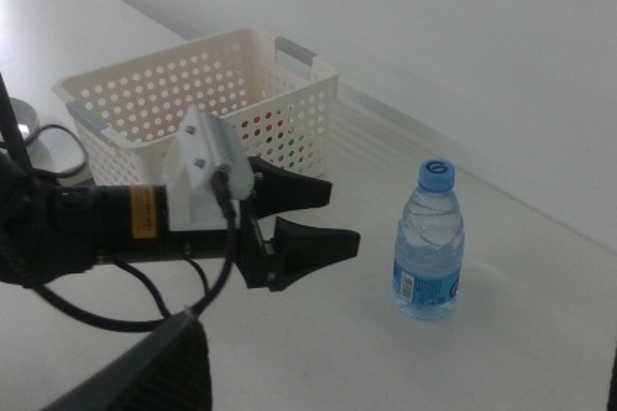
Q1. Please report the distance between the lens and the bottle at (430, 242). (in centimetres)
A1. ~58.1 centimetres

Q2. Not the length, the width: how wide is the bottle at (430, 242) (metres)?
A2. ~0.062 metres

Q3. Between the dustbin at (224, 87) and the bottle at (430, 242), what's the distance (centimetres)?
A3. ~41.7 centimetres

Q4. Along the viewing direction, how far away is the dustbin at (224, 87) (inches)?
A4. ~34.1 inches

